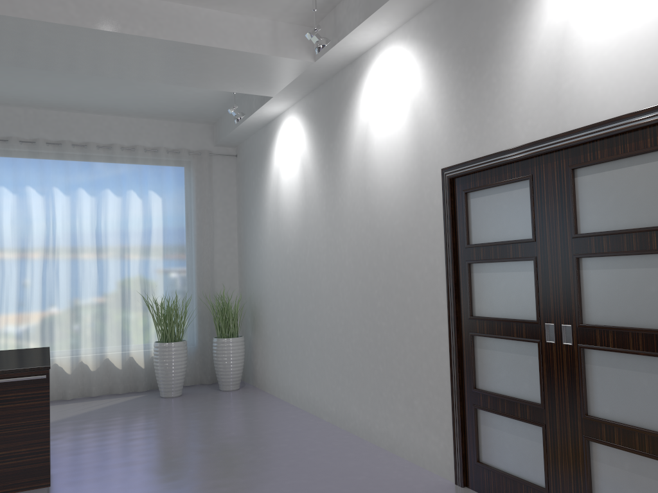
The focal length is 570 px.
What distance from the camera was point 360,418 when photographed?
4802mm

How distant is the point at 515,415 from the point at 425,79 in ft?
7.46

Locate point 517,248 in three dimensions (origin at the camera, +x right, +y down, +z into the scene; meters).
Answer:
(1.07, 0.01, 3.22)

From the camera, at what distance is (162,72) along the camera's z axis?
197 inches

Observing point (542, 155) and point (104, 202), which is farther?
point (104, 202)

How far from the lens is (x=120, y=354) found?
276 inches

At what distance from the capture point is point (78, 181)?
275 inches

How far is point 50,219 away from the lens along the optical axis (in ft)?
22.3

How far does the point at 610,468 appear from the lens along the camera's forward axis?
107 inches

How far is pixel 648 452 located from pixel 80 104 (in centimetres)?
662

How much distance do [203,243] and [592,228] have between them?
5.62 meters

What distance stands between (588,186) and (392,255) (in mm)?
1769

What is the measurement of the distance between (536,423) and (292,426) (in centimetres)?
269

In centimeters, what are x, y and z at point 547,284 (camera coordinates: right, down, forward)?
(116, 20, 303)

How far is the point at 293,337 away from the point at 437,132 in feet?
10.1

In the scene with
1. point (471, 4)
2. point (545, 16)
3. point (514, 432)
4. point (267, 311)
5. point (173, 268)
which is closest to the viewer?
point (545, 16)

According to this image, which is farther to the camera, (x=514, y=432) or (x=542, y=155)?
(x=514, y=432)

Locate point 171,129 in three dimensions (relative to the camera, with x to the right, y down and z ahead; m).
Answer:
(-2.09, -1.56, 7.58)

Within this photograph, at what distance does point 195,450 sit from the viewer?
15.1ft

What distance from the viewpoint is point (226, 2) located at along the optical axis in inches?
173

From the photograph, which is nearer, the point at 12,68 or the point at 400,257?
the point at 400,257

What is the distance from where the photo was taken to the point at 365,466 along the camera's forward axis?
13.4 feet

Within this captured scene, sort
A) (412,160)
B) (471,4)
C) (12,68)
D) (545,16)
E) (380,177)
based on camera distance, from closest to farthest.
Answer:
(545,16) < (471,4) < (412,160) < (380,177) < (12,68)
